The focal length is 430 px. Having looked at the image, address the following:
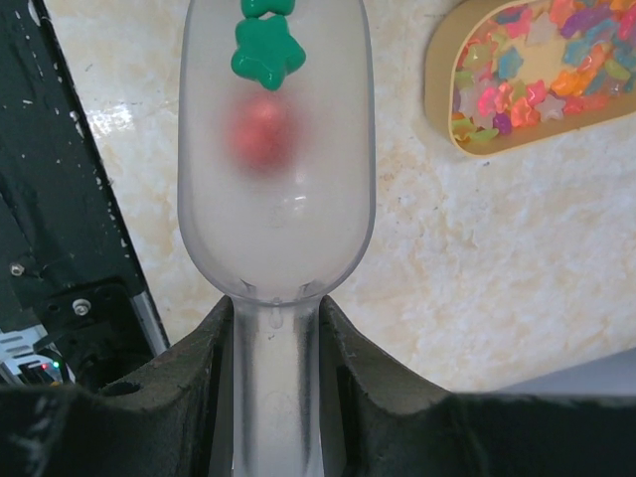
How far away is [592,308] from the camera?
0.578 meters

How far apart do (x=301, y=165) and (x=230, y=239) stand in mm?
30

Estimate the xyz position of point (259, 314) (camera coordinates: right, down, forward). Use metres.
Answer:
(-0.016, 0.021, 0.118)

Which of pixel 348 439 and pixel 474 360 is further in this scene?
pixel 474 360

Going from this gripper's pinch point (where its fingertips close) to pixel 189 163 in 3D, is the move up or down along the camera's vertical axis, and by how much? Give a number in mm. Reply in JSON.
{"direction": "up", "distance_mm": 44}

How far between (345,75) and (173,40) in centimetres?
17.3

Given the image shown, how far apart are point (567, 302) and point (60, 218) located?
565 mm

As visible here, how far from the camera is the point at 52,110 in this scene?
25.2 cm

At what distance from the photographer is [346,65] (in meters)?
0.129

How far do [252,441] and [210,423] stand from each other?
42 millimetres

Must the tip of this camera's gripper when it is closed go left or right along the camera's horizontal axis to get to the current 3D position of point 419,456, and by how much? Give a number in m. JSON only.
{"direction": "right", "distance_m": 0.023}

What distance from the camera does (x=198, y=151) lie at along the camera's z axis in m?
0.126

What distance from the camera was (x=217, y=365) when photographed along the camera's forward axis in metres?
0.086

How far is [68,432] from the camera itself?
0.032m

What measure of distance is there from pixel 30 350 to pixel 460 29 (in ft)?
1.326

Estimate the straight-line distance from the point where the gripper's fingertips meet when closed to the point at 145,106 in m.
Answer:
0.189

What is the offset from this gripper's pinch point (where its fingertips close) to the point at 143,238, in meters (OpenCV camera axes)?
(-0.121, -0.022, 0.174)

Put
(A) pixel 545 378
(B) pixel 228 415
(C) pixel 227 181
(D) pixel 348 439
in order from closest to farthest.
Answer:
(D) pixel 348 439
(B) pixel 228 415
(C) pixel 227 181
(A) pixel 545 378

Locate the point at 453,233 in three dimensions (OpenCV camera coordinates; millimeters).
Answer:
(129, -5, 420)

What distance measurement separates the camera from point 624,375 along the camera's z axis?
0.703 m

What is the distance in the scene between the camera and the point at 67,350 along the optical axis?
0.348 m

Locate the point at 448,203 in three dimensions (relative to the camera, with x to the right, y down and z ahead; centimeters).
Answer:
(11.7, -3.2, 39.6)

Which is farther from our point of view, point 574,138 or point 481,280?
point 481,280

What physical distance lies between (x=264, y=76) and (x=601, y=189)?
443 mm

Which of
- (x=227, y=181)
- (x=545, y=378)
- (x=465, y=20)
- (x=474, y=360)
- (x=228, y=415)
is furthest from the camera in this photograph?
(x=545, y=378)

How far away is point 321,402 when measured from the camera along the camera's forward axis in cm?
10.9

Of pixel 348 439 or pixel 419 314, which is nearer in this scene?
pixel 348 439
